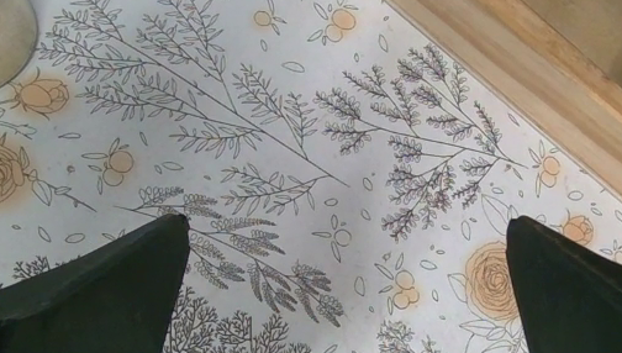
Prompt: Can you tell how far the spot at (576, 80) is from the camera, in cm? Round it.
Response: 24 centimetres.

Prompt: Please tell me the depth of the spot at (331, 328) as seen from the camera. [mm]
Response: 246 millimetres.

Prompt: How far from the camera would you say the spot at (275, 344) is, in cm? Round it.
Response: 24 centimetres.

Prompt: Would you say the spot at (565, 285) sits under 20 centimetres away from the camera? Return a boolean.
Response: True

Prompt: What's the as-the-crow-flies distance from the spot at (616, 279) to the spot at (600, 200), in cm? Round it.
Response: 22 centimetres.

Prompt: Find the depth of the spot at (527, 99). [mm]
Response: 269 millimetres.

